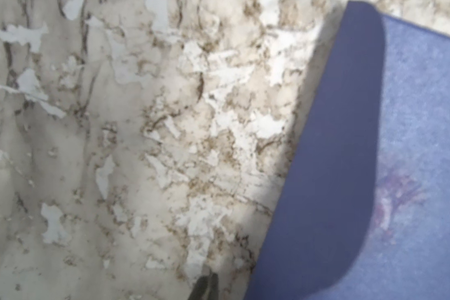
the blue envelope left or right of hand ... right
